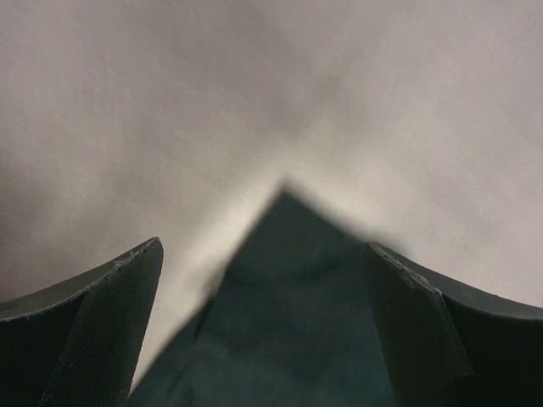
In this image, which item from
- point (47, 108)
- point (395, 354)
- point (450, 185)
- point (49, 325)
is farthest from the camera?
point (450, 185)

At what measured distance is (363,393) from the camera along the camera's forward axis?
0.300 meters

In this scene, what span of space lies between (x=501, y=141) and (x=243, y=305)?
0.685 feet

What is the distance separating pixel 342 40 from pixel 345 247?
132mm

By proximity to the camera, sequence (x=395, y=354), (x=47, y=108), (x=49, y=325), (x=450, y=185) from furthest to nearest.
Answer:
(x=450, y=185), (x=47, y=108), (x=395, y=354), (x=49, y=325)

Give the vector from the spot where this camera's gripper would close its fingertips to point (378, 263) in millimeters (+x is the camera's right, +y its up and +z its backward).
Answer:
(44, -4, 23)

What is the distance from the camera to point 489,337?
0.065 m

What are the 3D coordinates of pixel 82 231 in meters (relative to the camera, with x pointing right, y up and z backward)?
(-0.121, -0.016, -0.211)

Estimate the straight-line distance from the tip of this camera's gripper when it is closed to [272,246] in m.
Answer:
0.080

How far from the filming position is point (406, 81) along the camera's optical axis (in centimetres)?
19.4

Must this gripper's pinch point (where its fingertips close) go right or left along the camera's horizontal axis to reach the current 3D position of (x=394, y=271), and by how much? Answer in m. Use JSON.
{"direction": "right", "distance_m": 0.044}

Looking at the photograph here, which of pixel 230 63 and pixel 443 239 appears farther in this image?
pixel 443 239

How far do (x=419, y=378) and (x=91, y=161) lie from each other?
0.636 ft

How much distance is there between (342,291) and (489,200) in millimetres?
122

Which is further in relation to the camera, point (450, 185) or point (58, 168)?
point (450, 185)

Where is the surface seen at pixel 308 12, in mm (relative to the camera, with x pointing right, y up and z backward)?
(19, 102, -174)

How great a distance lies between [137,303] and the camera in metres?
0.118

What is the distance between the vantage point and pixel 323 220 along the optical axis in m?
0.225

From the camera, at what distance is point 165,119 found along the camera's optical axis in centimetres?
18.9

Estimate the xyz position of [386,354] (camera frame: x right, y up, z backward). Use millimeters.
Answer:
(41, -54, -119)

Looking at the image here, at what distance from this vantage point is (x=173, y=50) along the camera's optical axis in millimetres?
175

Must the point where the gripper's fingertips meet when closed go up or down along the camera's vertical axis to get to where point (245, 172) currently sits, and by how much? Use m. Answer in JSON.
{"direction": "up", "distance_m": 0.038}

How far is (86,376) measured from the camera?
85 mm

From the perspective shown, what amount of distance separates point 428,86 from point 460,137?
0.041 metres

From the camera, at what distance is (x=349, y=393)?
11.74 inches

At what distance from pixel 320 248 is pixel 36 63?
19.8cm
